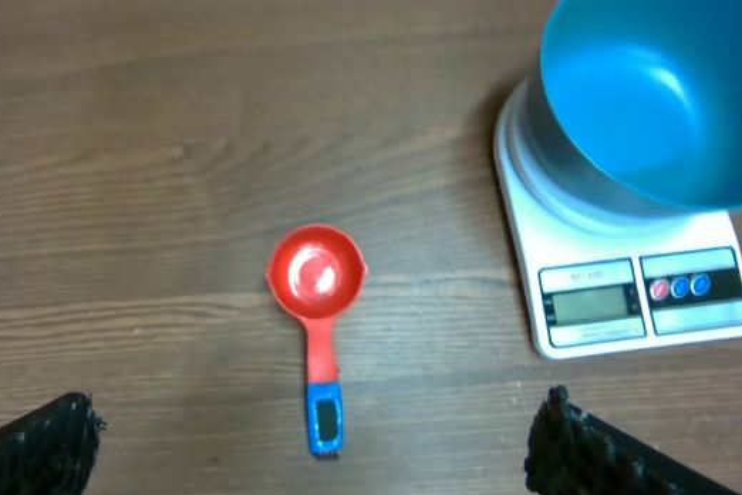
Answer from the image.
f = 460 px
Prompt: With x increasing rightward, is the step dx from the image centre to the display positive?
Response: Yes.

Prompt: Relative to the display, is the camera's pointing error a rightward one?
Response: No.

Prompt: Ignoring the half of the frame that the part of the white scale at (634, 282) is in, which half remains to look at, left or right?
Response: Left.

